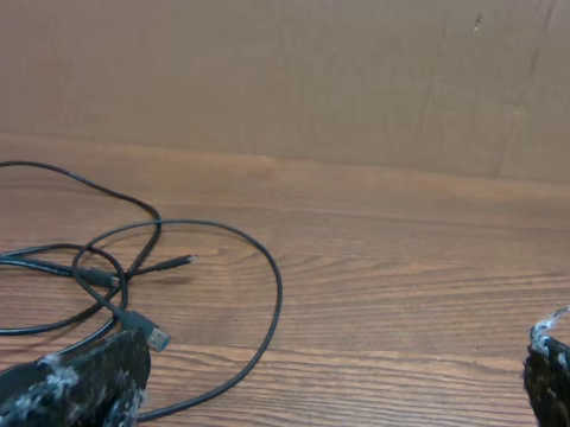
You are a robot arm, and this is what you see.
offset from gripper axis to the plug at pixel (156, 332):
left: 13.7 centimeters and down: 13.0 centimeters
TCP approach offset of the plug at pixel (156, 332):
14.5 centimeters
